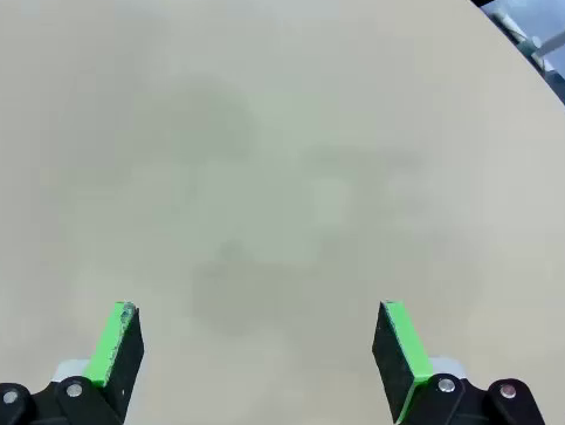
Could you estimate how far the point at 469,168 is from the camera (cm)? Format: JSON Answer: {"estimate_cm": 31.0}
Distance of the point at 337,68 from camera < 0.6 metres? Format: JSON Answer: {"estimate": true}
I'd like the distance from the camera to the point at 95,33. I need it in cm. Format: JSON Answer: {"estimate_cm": 24.6}
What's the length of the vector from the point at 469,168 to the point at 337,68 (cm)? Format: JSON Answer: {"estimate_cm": 12.9}
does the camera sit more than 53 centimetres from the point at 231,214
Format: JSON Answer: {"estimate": false}
